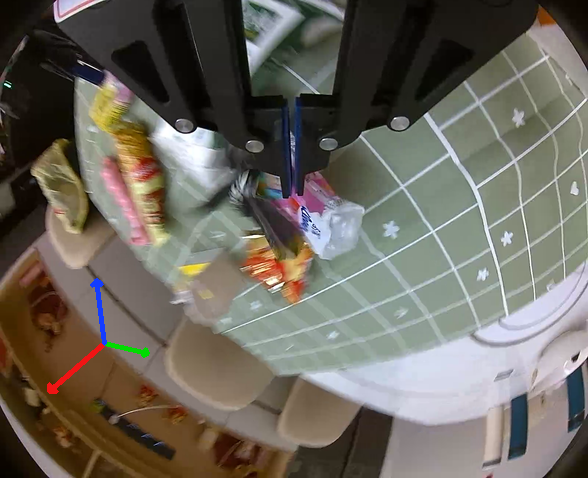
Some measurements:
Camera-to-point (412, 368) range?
11.1 in
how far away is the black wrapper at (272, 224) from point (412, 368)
12.5 in
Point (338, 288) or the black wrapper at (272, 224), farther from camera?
point (338, 288)
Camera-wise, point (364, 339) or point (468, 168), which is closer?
point (468, 168)
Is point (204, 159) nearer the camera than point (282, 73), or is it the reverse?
point (282, 73)
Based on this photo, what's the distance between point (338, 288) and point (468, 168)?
6.4 in
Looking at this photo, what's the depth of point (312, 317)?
10.5 in
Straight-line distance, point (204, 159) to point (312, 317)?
8.3 in
